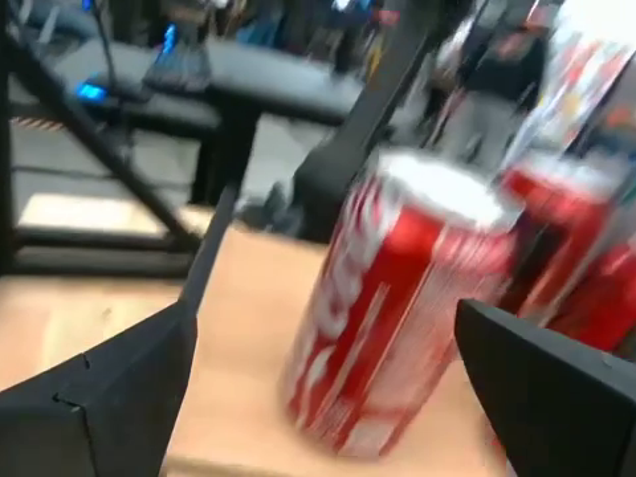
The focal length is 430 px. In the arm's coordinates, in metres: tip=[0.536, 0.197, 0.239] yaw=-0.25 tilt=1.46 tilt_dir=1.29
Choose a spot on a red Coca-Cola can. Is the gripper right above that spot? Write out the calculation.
Red Coca-Cola can: pixel (422, 247)
Where the gripper would land: below the picture
Error right in the picture ≈ 0.033 m
Error up in the picture ≈ 0.040 m
Picture right, in the arm's axes = (cos(yaw), sin(yaw)) = (cos(-0.25), sin(-0.25)) = (0.969, -0.247)
Picture up, in the arm's axes = (-sin(yaw), cos(yaw)) = (0.247, 0.969)
Move = error right × picture right + error up × picture up = 0.033 × (0.969, -0.247) + 0.040 × (0.247, 0.969) = (0.042, 0.031) m
Target = tip + move = (0.536, 0.197) + (0.042, 0.031) = (0.578, 0.228) m
Length of the move = √(0.042² + 0.031²) = 0.052 m
Lined up (within 0.02 m)? 0.052 ≥ 0.02, so no
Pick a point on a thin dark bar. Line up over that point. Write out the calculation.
Thin dark bar: pixel (228, 210)
Where the gripper would land: below the picture
Error right in the picture ≈ -0.042 m
Error up in the picture ≈ 0.188 m
Picture right, in the arm's axes = (cos(yaw), sin(yaw)) = (cos(-0.25), sin(-0.25)) = (0.969, -0.247)
Picture up, in the arm's axes = (-sin(yaw), cos(yaw)) = (0.247, 0.969)
Move = error right × picture right + error up × picture up = -0.042 × (0.969, -0.247) + 0.188 × (0.247, 0.969) = (0.006, 0.193) m
Target = tip + move = (0.536, 0.197) + (0.006, 0.193) = (0.542, 0.390) m
Length of the move = √(0.006² + 0.193²) = 0.193 m
Already lined up (within 0.02 m)? 0.193 ≥ 0.02, so no
